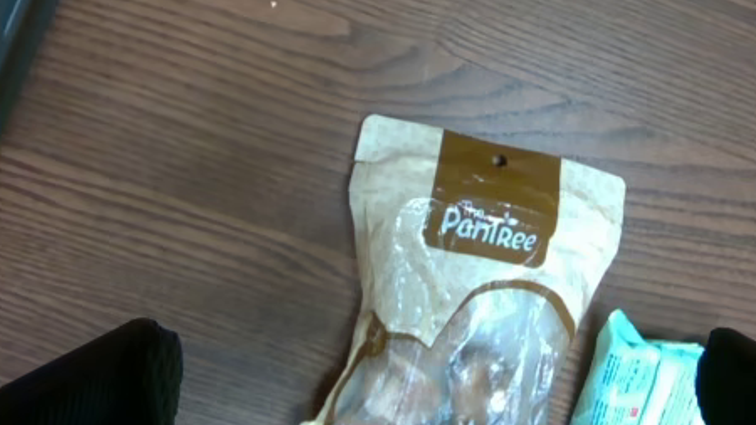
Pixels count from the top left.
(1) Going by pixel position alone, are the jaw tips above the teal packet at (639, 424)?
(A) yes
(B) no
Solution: (A)
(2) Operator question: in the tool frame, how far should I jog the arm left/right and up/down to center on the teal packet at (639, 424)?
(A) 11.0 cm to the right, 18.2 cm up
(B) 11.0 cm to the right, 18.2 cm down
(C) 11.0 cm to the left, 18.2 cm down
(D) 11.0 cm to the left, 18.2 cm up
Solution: (B)
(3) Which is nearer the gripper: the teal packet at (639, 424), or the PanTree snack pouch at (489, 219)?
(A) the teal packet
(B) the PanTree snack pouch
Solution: (B)
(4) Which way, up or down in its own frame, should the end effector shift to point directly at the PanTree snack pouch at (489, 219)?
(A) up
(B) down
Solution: (B)
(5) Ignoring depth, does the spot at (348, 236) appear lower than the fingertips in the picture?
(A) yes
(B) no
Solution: (B)
